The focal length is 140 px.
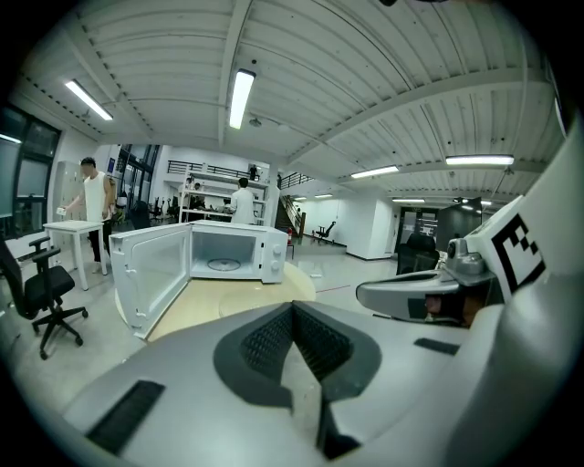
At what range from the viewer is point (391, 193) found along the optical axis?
176.54 inches

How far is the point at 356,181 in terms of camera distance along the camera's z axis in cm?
416.8

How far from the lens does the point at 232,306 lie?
0.43 m

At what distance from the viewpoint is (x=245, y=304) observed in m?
0.46

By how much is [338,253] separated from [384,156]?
3.56m

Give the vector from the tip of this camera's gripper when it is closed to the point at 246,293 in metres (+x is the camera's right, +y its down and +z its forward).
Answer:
(-0.194, 0.196, 0.424)

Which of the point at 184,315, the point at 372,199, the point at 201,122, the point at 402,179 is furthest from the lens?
the point at 372,199

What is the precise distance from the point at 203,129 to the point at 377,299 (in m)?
3.91

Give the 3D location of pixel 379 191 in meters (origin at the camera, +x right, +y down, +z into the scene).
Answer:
(3.133, -1.495, 4.348)

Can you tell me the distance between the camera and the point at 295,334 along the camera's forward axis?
0.10m

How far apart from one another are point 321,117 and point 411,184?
3.76 m

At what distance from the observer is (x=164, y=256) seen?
13.05 inches

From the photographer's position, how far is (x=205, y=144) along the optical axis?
2792 mm

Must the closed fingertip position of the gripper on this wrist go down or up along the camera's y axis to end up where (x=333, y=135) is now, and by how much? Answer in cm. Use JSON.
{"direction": "up", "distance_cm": 189.6}

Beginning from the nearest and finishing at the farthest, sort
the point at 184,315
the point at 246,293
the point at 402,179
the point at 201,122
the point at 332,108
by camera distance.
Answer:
1. the point at 184,315
2. the point at 246,293
3. the point at 332,108
4. the point at 201,122
5. the point at 402,179

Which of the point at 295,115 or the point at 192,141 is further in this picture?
the point at 192,141

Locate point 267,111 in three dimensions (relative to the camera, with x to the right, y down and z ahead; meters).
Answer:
(-0.413, -2.130, 1.924)

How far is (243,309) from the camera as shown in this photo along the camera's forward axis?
42.8cm

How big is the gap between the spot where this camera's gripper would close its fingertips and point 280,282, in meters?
0.62

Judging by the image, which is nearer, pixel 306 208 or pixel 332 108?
pixel 332 108

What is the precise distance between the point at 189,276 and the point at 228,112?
8.692 feet

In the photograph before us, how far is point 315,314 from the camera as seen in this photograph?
0.08m

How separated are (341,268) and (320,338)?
3.80m

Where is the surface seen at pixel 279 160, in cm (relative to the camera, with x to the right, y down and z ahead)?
(-33.8, -210.0, 364.7)

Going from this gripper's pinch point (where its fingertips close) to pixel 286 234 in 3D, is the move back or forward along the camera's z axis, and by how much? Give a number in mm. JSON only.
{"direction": "forward", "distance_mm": 523}

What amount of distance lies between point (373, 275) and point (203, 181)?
487.6 cm

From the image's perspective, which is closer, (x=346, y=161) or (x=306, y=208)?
(x=346, y=161)
